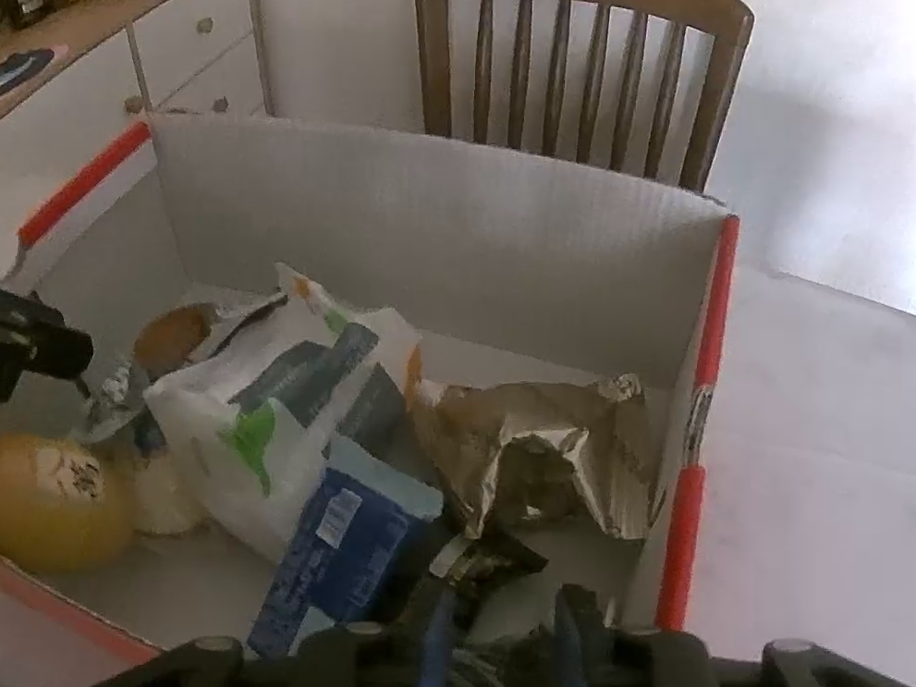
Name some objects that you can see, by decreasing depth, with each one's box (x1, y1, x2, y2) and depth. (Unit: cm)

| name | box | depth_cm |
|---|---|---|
| white drawer cabinet | [160, 35, 264, 116] | 89.1 |
| gold foil wrapper | [412, 374, 655, 540] | 24.2 |
| blue packet | [248, 435, 443, 657] | 22.0 |
| white plastic bag | [144, 265, 420, 561] | 21.4 |

